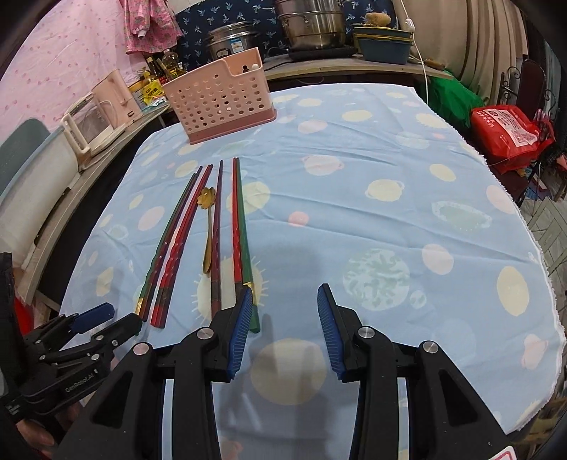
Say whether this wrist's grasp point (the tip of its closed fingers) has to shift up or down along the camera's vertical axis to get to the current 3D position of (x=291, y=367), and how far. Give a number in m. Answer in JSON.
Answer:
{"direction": "down", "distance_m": 0.050}

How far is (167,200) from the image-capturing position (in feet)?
0.929

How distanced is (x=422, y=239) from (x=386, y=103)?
1.056ft

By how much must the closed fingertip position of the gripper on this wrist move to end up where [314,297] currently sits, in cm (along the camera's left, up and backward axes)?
(-2.1, -0.7, -2.7)

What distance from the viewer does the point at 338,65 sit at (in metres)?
0.534

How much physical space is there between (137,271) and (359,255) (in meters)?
0.238

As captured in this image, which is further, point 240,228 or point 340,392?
point 240,228

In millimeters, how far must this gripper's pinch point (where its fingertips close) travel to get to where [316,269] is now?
48

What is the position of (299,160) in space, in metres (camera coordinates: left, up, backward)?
(-0.017, 0.096, -0.260)

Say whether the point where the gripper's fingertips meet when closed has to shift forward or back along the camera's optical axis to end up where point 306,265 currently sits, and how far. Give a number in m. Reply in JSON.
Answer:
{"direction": "forward", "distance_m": 0.044}

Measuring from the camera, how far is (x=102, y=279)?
8.74 inches

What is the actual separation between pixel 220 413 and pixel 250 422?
0.023 meters

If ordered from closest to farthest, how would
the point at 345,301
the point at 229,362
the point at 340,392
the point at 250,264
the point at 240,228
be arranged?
the point at 229,362 → the point at 340,392 → the point at 345,301 → the point at 250,264 → the point at 240,228

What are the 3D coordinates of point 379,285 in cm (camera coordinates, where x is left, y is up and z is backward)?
(-6.9, -3.4, -14.8)

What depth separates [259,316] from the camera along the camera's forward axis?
156mm

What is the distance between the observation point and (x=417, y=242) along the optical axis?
0.524 ft

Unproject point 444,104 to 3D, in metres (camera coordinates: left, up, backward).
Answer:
(-0.636, 0.533, -0.578)

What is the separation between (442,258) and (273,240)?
0.484 ft

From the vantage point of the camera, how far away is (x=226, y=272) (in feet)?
0.608

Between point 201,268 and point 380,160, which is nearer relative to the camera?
point 201,268

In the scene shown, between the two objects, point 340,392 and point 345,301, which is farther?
point 345,301

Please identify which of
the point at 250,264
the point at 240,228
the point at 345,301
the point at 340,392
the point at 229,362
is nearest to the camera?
the point at 229,362

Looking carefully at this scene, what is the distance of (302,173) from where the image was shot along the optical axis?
0.243 meters

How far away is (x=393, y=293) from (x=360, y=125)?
0.259m

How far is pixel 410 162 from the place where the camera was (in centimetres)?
21.9

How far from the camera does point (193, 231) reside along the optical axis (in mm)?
228

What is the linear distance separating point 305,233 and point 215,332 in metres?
0.131
